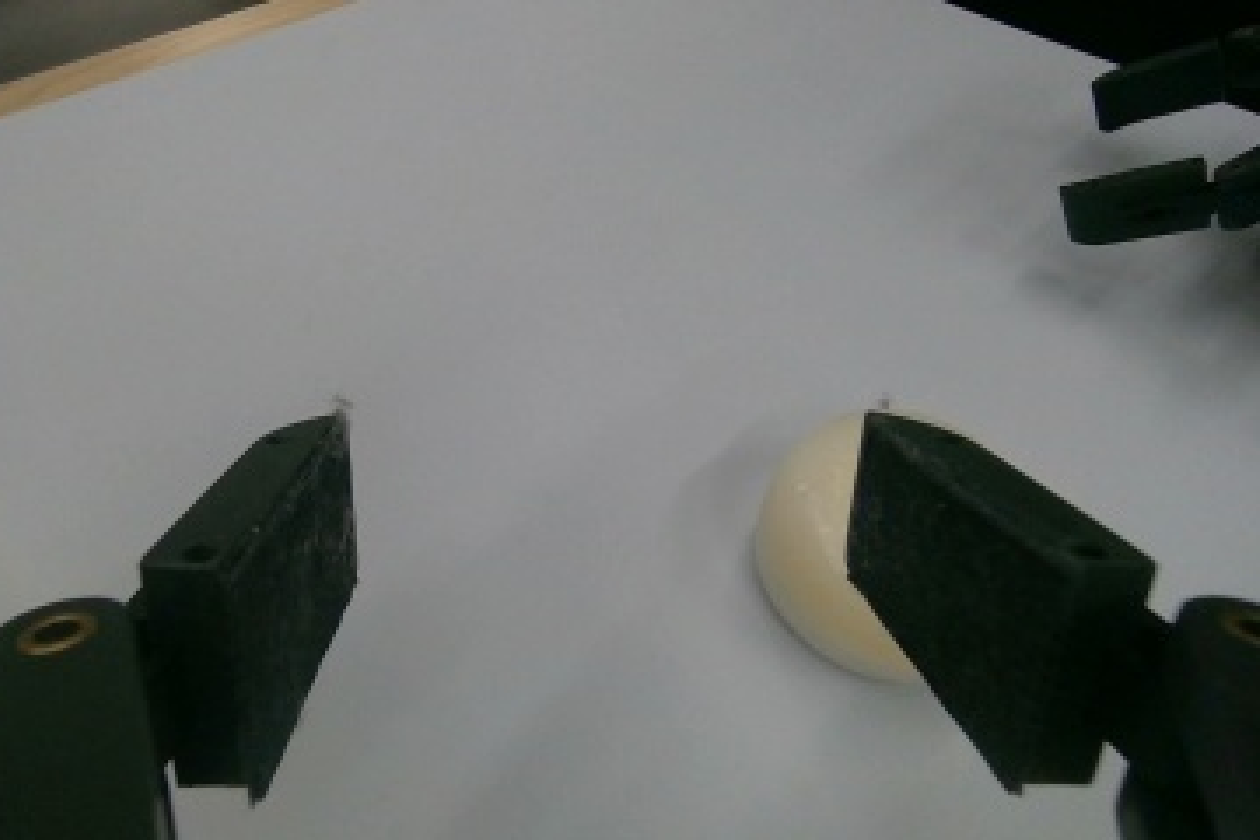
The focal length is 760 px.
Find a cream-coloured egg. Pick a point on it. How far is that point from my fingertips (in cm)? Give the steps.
Where the fingertips would meet: at (590, 470), depth ≈ 11.4 cm
Cream-coloured egg: at (820, 603), depth ≈ 17.7 cm
Forward = object depth - fingertip depth = 17.7 - 11.4 = 6.3 cm
Right of the fingertips ≈ 5.9 cm
Down from the fingertips ≈ 3.5 cm
Total distance = √(forward² + right² + down²) = √(6.3² + 5.9² + 3.5²) = 9.3 cm
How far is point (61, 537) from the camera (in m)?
0.21
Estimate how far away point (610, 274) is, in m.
0.28
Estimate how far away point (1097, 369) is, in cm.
25.7
